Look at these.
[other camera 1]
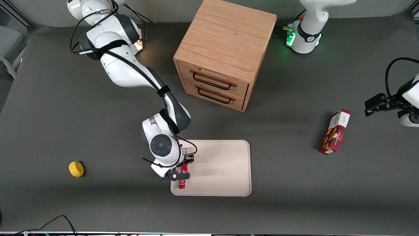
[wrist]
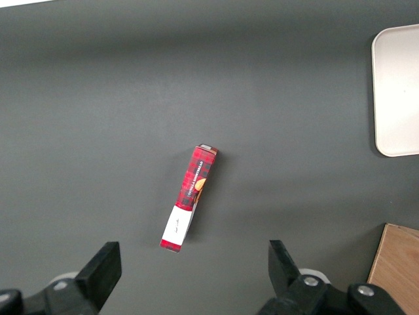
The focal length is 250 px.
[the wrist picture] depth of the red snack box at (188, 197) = 19.0 inches
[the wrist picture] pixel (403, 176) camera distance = 21.7 inches
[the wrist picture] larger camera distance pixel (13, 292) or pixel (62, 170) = Pixel (62, 170)
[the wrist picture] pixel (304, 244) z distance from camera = 22.7 inches
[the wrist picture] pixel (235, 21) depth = 20.7 inches
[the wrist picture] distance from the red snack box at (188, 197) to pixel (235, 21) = 14.7 inches
